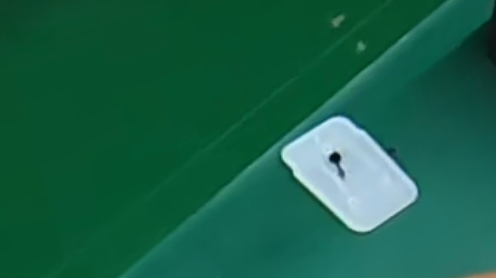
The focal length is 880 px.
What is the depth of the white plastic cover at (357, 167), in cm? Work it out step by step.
Edges: (308, 131), (393, 216)
Physical span: about 6.3 cm
Span in pixels = sqrt((393 - 308)^2 + (216 - 131)^2) = 120 px
Depth = focal length * physical span / span in pixels = 880 * 6.3 / 120 = 46.2 cm
